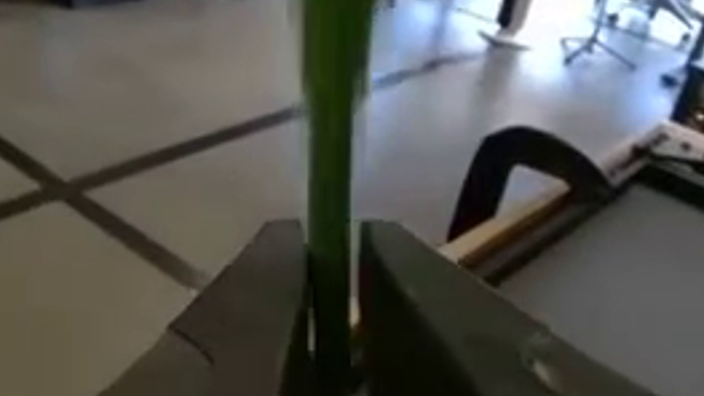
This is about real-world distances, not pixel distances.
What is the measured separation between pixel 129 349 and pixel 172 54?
1695 millimetres

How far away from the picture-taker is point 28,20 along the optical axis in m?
3.15

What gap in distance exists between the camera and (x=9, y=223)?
1.95 meters

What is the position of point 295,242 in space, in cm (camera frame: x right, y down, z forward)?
(-0.7, 0.5, 9.7)

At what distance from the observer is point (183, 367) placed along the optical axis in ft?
0.23

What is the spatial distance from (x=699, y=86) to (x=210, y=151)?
4.861ft

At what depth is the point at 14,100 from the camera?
2.53m

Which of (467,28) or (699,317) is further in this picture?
(467,28)

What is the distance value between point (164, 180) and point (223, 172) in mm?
195

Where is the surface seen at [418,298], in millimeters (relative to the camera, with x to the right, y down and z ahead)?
(6, 9, 83)

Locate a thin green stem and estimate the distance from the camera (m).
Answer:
[330,292], 0.098 m

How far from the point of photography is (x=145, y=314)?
70.78 inches

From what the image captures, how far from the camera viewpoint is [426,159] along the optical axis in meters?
2.87

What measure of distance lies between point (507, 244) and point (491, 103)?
2.96 metres

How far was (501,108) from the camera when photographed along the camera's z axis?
3.45m

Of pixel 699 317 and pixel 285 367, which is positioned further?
pixel 699 317

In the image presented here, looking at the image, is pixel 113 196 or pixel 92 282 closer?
pixel 92 282

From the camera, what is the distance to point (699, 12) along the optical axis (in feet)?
14.32
